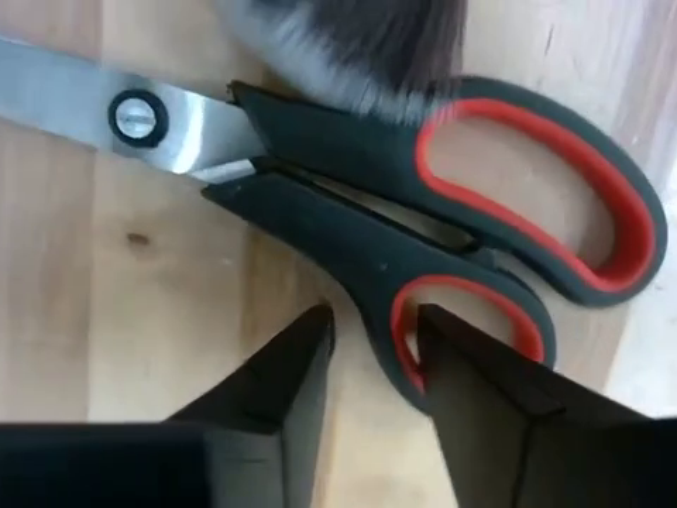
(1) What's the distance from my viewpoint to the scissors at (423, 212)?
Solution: Somewhere near 3.5 in.
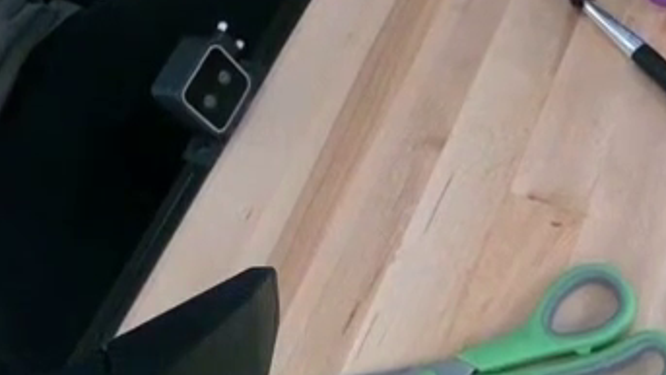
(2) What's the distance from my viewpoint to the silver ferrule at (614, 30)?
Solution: Somewhere near 13.5 in.
